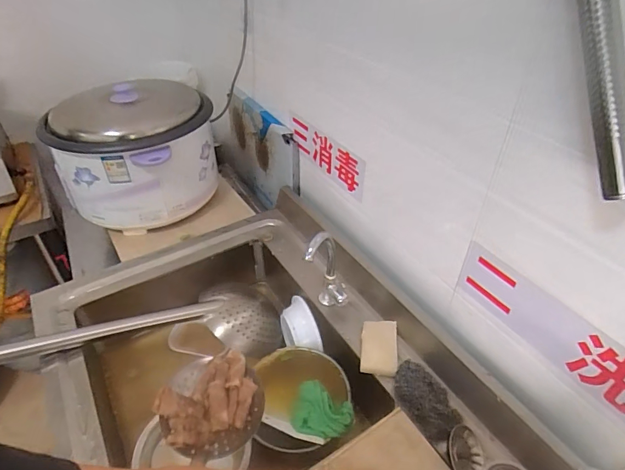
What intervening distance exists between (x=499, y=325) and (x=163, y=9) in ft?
4.21

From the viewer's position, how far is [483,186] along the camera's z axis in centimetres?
55.1

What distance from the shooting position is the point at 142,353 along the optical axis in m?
0.88

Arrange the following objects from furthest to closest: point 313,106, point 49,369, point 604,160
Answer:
1. point 313,106
2. point 49,369
3. point 604,160

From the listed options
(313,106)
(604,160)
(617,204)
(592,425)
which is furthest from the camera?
(313,106)

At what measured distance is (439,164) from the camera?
63.0 cm

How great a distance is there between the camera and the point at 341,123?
1034 mm

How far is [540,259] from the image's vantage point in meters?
0.52

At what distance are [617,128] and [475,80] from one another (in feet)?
0.73

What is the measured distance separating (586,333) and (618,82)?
0.965 ft

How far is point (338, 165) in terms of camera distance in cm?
85.8

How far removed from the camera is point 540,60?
0.44m

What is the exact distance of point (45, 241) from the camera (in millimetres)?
1114

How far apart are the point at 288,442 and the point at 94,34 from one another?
1495mm

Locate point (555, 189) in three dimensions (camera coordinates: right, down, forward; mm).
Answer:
(274, -52, 460)

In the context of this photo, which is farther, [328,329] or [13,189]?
[13,189]

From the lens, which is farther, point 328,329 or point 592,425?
point 328,329

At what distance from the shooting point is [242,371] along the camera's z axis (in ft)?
2.05

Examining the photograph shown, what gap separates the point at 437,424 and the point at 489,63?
1.640ft

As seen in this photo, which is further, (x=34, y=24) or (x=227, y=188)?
(x=34, y=24)

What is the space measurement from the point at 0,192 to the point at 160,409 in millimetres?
852

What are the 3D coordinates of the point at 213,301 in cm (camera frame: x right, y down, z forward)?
(-20.3, 13.5, 83.7)

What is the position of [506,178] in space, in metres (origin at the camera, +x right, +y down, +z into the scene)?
(0.241, -0.070, 0.507)
